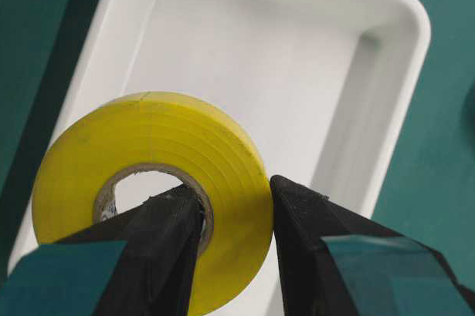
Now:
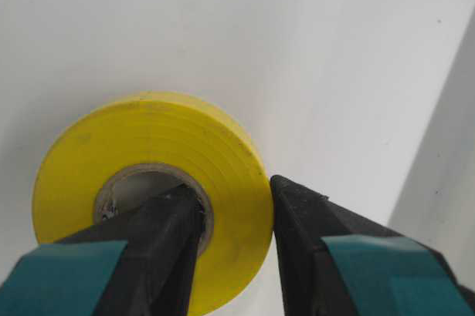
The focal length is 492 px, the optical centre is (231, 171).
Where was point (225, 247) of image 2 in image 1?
moved
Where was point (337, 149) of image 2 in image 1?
[285, 147]
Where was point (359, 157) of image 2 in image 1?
[296, 151]
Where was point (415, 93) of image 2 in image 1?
[320, 122]
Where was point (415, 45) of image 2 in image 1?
[319, 100]
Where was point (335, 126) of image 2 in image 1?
[284, 137]
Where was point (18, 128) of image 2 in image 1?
hidden
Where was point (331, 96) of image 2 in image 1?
[282, 123]
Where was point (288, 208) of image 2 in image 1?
on the gripper
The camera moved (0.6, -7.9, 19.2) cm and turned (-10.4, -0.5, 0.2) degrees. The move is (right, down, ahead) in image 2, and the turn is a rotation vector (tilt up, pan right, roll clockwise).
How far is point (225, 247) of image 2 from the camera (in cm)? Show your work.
Same point in image 1: it moved, so can't triangulate
Depth by eye ≈ 13.8 cm
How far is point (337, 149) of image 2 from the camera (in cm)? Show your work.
Same point in image 1: (285, 147)
Lens distortion: small
With the camera's turn undone = (285, 147) rotated by (10.4, 0.5, -0.2) degrees = (291, 55)
Parallax in y = 55 − 149 = -94 px
Pixels from centre = 55 − 171 = -116 px
Depth = (focal length × move down − pixels from centre × move ahead) / parallax = (492 × (-7.9) − (-116) × 19.2) / (-94) = (-3886.8 − (-2227.2)) / (-94) = -1659.6 / (-94) = 17.7 cm
